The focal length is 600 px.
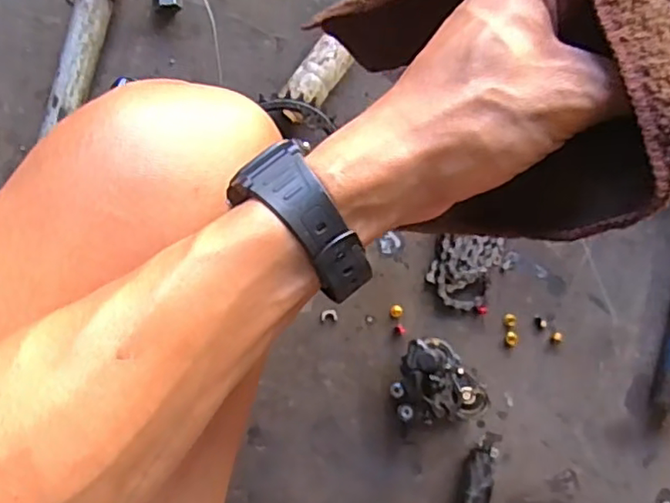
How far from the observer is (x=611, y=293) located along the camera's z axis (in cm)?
71.1

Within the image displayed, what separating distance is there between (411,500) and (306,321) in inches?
9.43

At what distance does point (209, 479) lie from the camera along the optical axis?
1.051 ft

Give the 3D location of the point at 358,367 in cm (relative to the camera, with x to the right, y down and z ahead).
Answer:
(2.5, 12.7, 65.7)

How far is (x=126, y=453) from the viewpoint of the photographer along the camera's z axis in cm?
20.1

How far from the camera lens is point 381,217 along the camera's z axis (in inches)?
9.29

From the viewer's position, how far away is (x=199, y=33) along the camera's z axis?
23.87 inches

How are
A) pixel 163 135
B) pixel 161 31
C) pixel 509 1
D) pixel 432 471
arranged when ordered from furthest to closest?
pixel 432 471, pixel 161 31, pixel 163 135, pixel 509 1

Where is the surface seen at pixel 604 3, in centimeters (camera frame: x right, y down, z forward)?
(9.2, -8.5, 22.9)

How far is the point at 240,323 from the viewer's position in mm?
220

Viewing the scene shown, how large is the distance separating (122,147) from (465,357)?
51.6cm

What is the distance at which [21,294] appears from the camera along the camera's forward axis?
0.249 meters

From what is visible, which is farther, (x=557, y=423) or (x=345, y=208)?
(x=557, y=423)

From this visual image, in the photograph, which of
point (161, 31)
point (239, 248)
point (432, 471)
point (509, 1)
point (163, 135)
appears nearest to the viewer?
point (239, 248)

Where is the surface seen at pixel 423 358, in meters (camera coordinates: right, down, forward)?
(0.089, 0.110, 0.625)

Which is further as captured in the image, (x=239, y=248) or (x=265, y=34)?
(x=265, y=34)

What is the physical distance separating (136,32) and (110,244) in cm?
41.6

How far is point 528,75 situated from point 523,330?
0.512 meters

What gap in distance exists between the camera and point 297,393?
64.2 cm

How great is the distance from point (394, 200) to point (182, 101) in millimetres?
116

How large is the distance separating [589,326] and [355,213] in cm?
55.9

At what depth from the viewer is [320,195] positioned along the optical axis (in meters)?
0.221
